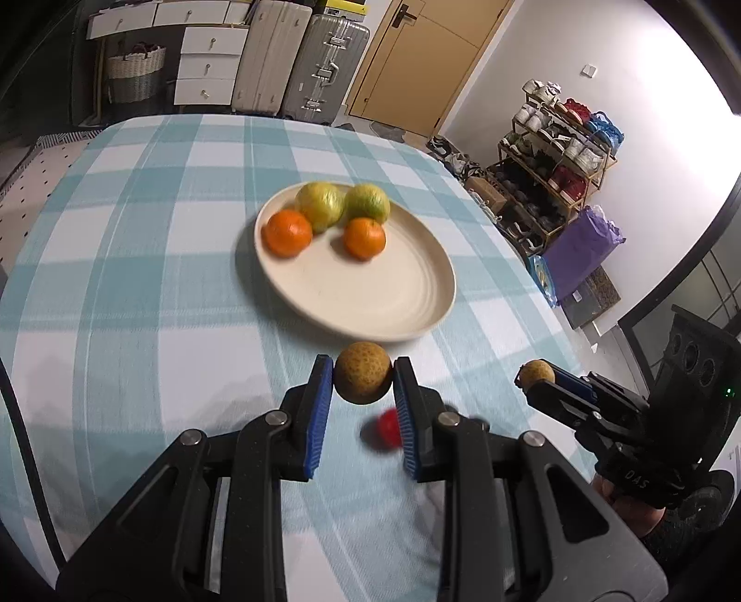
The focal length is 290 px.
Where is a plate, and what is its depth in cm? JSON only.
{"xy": [408, 319], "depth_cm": 24.6}
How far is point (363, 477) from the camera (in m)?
0.155
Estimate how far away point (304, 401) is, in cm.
8.8
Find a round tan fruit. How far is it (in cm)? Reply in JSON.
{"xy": [362, 378], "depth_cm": 11.2}
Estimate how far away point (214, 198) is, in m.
0.255
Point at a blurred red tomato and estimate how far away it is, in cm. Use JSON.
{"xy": [386, 428], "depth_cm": 16.5}
